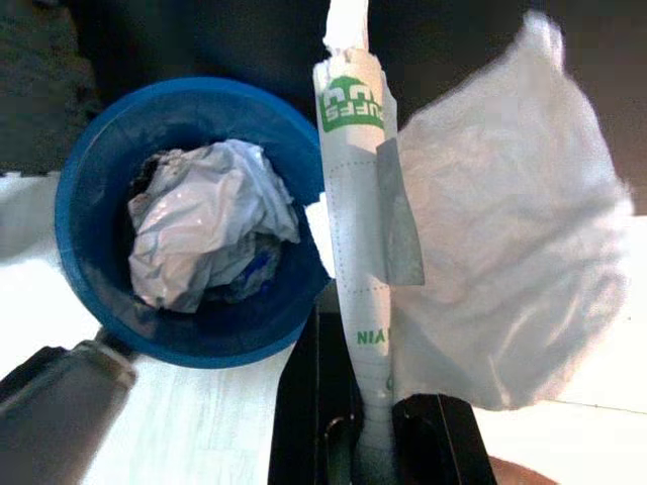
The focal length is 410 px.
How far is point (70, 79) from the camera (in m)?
0.440
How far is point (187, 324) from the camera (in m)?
0.533
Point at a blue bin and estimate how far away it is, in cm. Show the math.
Pixel: (82, 201)
Endpoints: (181, 79), (199, 367)
Size in pixels = sqrt((199 - 181)^2 + (367 - 79)^2) = 289 px
Physical size: about 32.3 cm
Depth = focal length * physical size / size in pixels = 410 * 32.3 / 289 = 45.8 cm
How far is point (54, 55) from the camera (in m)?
0.405
